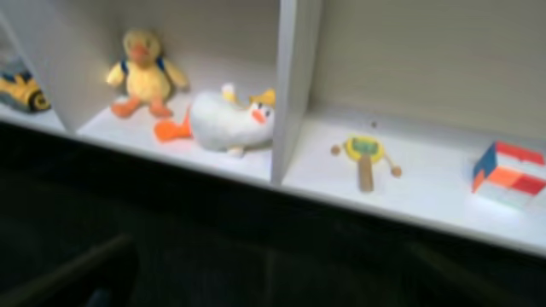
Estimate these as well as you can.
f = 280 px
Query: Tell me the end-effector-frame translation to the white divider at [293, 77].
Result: right: 0.016 m / up: 0.014 m / forward: 0.198 m
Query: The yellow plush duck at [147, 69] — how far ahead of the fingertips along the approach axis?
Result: ~0.351 m
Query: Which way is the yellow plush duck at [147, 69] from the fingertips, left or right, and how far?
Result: left: 0.193 m
